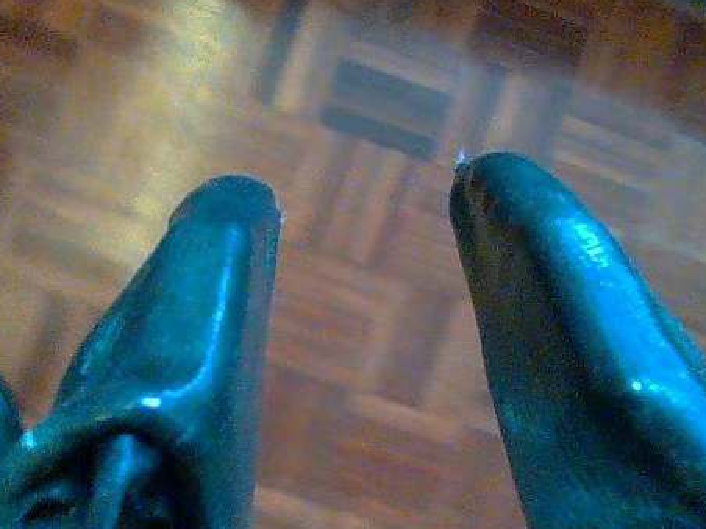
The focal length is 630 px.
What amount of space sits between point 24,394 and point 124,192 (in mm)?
227

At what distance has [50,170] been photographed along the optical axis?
62.5 cm

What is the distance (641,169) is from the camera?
0.685 meters

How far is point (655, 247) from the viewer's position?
69.3cm

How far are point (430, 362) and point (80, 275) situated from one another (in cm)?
37.0

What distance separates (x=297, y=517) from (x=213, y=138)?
405mm

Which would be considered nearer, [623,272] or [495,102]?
[623,272]

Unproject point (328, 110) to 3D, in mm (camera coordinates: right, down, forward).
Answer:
(-26, -162, 646)

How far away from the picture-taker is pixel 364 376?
665 mm

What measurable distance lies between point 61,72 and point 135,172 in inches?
5.00

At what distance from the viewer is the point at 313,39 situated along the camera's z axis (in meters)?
0.641

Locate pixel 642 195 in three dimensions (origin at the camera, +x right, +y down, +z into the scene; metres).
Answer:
(0.321, -0.077, 0.687)

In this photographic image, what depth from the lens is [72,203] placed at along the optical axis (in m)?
0.626

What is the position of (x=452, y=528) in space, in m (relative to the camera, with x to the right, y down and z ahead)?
(0.106, 0.282, 0.681)

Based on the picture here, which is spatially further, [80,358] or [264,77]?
[264,77]

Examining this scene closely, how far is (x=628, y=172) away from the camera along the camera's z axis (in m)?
0.683

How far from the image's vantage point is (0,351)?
25.22 inches

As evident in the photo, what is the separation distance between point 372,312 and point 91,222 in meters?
0.300

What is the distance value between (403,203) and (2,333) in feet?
1.410

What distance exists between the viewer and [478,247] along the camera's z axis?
0.296 feet
